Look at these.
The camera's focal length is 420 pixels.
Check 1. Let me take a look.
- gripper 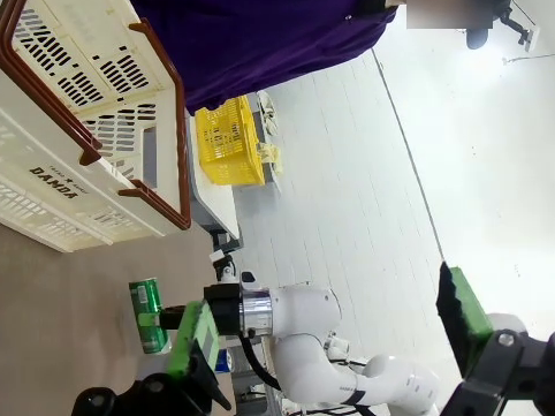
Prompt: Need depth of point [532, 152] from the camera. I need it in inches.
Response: 165.5

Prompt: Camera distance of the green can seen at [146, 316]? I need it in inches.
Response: 27.0

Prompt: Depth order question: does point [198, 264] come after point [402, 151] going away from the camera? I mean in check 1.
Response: no

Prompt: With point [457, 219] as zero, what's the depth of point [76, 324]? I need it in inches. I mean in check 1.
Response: -146.5

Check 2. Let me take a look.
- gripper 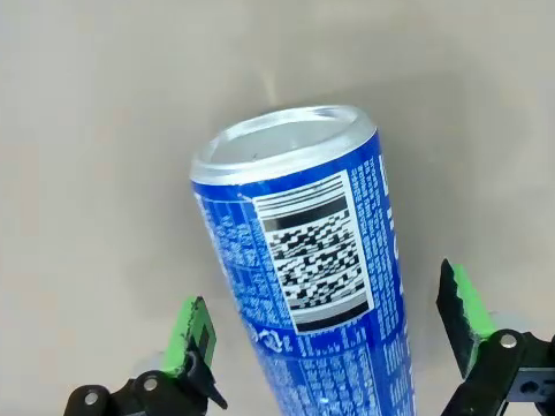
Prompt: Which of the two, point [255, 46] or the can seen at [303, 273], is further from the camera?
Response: point [255, 46]

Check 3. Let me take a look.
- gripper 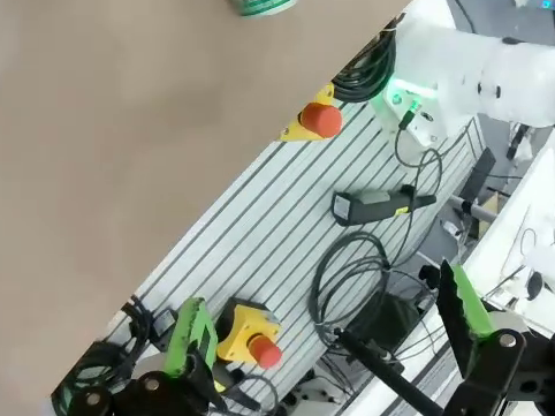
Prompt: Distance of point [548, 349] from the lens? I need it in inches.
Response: 3.4

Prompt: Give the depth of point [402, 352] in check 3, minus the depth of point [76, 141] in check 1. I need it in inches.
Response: 17.7

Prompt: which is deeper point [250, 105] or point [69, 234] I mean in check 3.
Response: point [250, 105]

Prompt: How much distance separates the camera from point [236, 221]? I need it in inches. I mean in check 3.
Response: 22.1

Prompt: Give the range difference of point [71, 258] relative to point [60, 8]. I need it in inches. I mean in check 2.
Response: 1.5

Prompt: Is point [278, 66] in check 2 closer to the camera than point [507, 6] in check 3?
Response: yes

